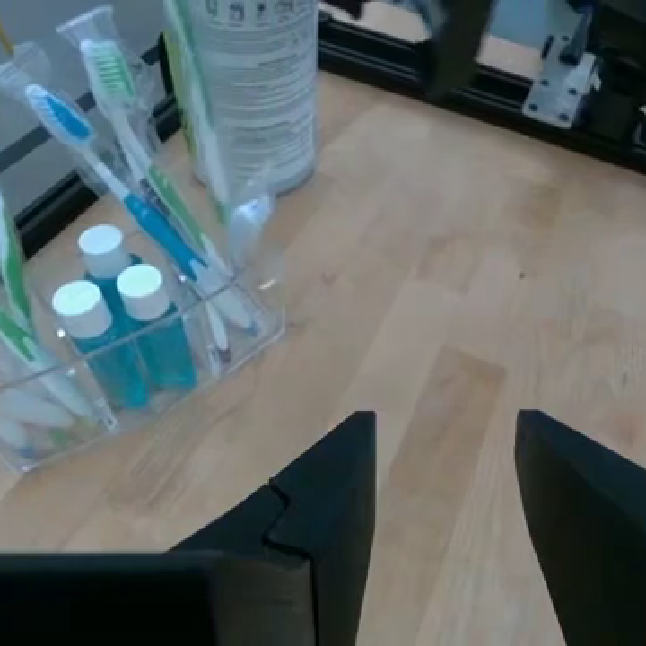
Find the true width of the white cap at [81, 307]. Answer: Approximately 0.021 meters.
